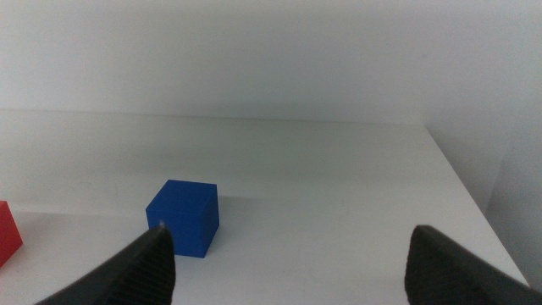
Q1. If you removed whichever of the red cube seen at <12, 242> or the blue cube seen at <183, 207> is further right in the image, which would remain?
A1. The red cube.

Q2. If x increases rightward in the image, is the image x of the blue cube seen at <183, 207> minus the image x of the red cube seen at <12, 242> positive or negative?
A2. Positive.

